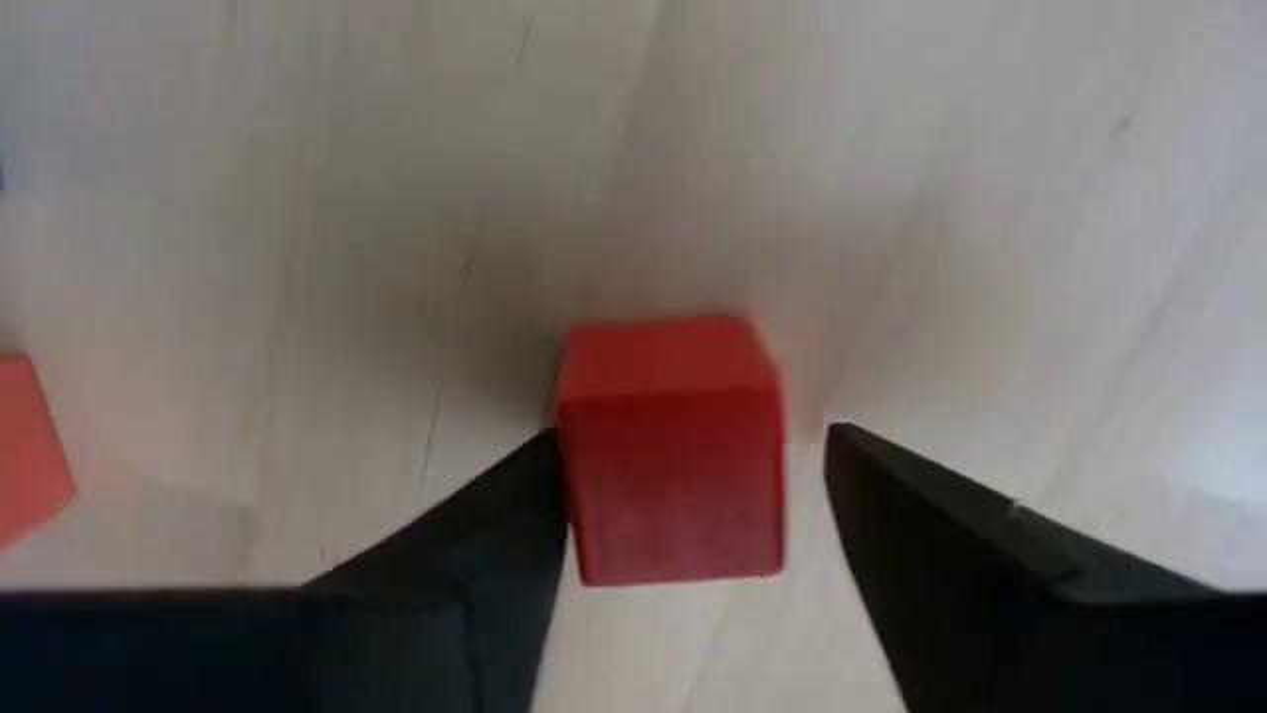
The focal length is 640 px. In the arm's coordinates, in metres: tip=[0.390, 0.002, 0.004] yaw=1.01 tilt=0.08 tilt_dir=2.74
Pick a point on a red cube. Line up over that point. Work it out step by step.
Red cube: pixel (666, 476)
Going straight down, the gripper lands at: (695, 466)
Error right in the picture ≈ -0.006 m
Error up in the picture ≈ 0.009 m
Picture right, in the arm's axes = (cos(yaw), sin(yaw)) = (cos(1.01), sin(1.01)) = (0.532, 0.847)
Picture up, in the arm's axes = (-sin(yaw), cos(yaw)) = (-0.847, 0.532)
Move = error right * picture right + error up * picture up = -0.006 * (0.532, 0.847) + 0.009 * (-0.847, 0.532) = (-0.011, 0.000) m
New position = tip + move = (0.390, 0.002) + (-0.011, 0.000) = (0.379, 0.002) m
Length of the move = sqrt((-0.011)^2 + 0.000^2) = 0.011 m
Already lined up (within 0.02 m)? 0.011 < 0.02, so yes
